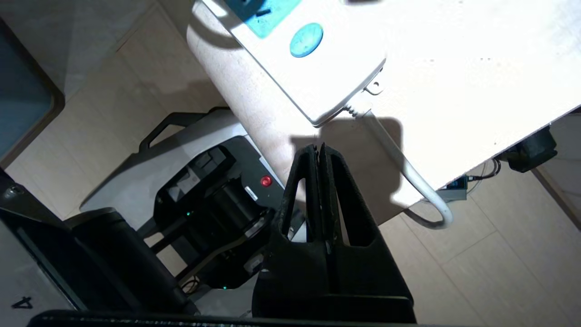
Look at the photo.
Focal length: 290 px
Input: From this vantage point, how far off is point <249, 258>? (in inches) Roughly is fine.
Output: 28 inches
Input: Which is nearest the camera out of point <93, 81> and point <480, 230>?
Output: point <480, 230>
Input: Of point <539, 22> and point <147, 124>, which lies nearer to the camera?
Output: point <539, 22>
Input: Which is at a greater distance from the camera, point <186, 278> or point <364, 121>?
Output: point <186, 278>
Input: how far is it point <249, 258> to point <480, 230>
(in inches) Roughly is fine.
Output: 26 inches
